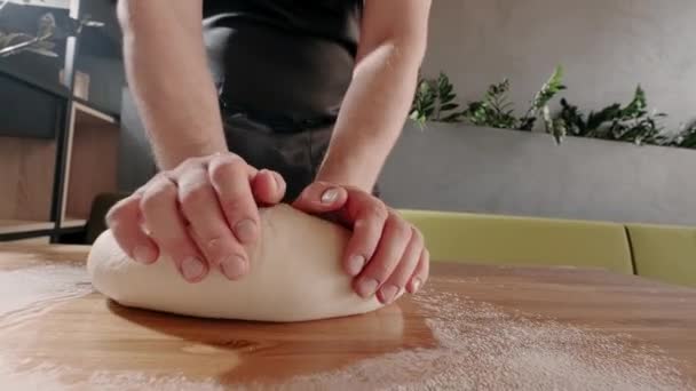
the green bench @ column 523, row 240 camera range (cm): 191.8
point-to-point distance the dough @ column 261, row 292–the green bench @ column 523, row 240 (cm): 141.7
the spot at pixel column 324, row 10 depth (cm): 114.9
